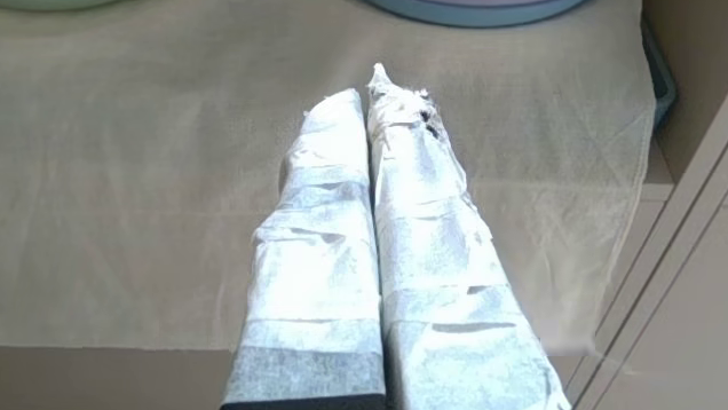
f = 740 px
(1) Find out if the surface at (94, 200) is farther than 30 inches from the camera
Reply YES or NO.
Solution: NO
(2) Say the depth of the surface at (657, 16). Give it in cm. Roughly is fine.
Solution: 47 centimetres
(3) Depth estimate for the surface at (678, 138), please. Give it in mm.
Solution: 448 millimetres
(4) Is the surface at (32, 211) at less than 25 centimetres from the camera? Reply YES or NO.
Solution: NO
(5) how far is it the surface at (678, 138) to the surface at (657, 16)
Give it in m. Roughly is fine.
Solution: 0.08 metres
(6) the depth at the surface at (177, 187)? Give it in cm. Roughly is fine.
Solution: 43 centimetres
